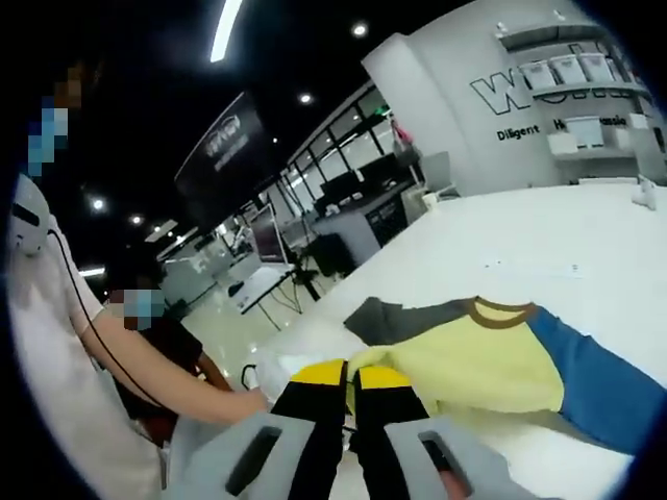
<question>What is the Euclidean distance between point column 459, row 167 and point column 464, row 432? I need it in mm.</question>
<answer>2681</answer>
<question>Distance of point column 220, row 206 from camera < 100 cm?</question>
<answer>Yes</answer>
